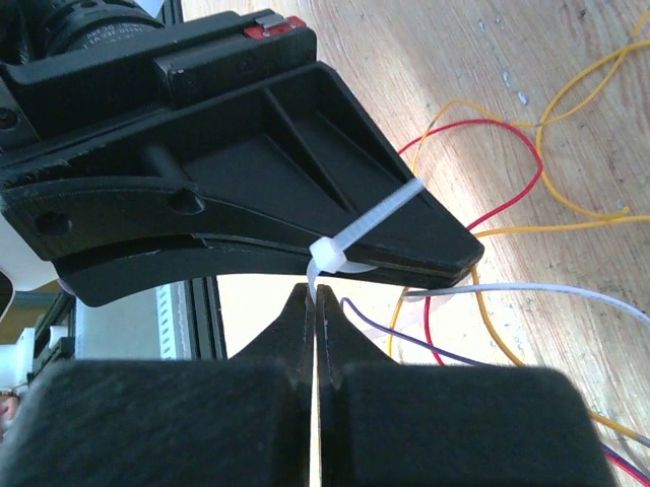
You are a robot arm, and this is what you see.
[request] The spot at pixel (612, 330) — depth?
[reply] about 15.8 cm
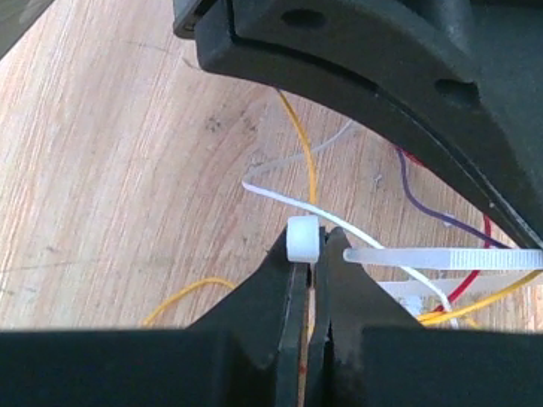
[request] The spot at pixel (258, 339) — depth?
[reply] about 7.8 cm
